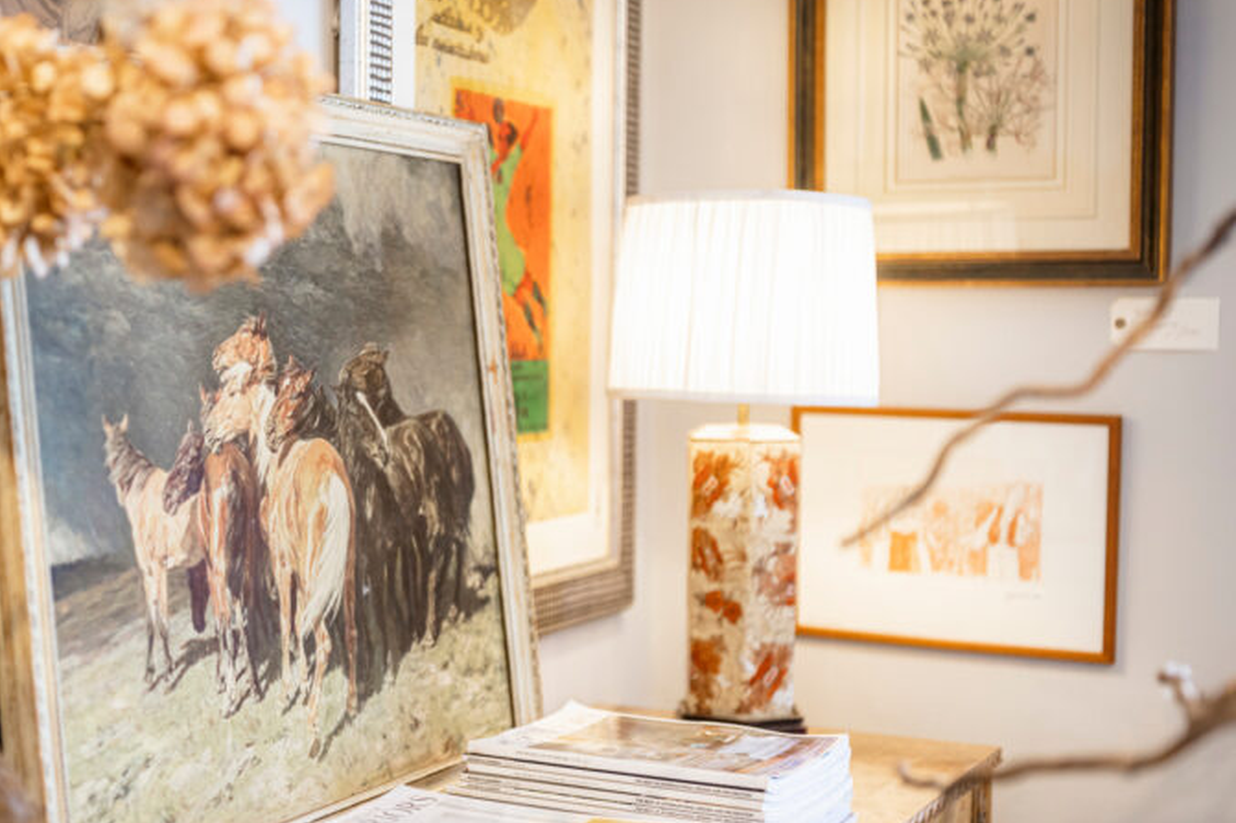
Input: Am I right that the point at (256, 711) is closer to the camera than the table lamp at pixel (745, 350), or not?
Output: Yep
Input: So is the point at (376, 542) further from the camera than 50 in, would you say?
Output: Yep
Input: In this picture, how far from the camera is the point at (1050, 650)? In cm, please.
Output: 292.6 cm
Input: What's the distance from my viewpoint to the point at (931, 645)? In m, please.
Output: 3.004 m
